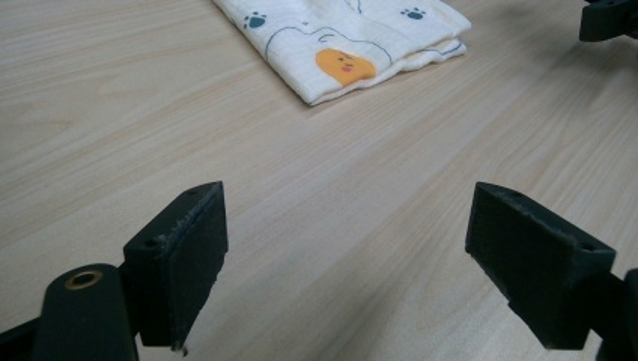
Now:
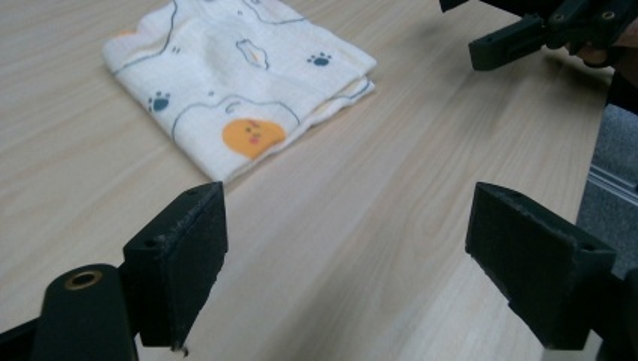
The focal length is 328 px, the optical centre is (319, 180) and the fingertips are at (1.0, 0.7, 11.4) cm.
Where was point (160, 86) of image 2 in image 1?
[257, 7]
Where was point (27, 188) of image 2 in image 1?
[122, 75]
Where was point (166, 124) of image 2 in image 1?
[260, 40]
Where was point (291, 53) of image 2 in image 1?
[384, 4]
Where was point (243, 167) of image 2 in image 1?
[333, 91]
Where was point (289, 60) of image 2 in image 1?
[382, 10]
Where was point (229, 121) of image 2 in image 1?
[322, 48]
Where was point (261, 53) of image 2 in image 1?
[354, 1]
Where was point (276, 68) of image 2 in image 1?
[369, 14]
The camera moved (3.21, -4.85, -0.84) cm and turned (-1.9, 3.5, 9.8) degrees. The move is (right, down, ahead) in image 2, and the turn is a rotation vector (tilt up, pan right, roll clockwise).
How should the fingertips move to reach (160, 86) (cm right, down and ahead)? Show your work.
Same point in image 1: (257, 7)
Lens distortion: small
With the camera's turn undone = (257, 7) rotated by (1.9, -3.5, -9.8) degrees = (204, 5)
Shift in y = 5 - 86 = -81 px
Pixels from centre = 5 - 180 = -175 px
Depth = (focal length * move down - pixels from centre * move ahead) / shift = (328 * (-4.85) - (-175) * (-0.84)) / (-81) = (-1590.8 - 147) / (-81) = -1737.8 / (-81) = 21.5 cm
Right of the camera = (x - centre x) * depth / focal length = (160 - 319) * 21.5 / 328 = -10.4 cm
Down from the camera = (y - centre y) * depth / focal length = (86 - 180) * 21.5 / 328 = -6.2 cm
From the fingertips = (right, down, depth) - fingertips = (-10.4, -6.2, 21.5) - (1.0, 0.7, 11.4) = (-11.4, -6.9, 10.1) cm
Between the fingers? no
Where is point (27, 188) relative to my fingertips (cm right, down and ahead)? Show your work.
Same point in image 1: (122, 75)
Lens distortion: small
With the camera's turn undone = (122, 75) rotated by (1.9, -3.5, -9.8) degrees = (75, 97)
Shift in y = 97 - 188 = -91 px
Pixels from centre = 97 - 180 = -83 px
Depth = (focal length * move down - pixels from centre * move ahead) / shift = (328 * (-4.85) - (-83) * (-0.84)) / (-91) = (-1590.8 - 69.72) / (-91) = -1660.52 / (-91) = 18.2 cm
Right of the camera ≈ -16.4 cm
Down from the camera ≈ 0.4 cm
From the fingertips = (right, down, depth) - fingertips = (-16.4, 0.4, 18.2) - (1.0, 0.7, 11.4) = (-17.4, -0.3, 6.8) cm
Between the fingers? no
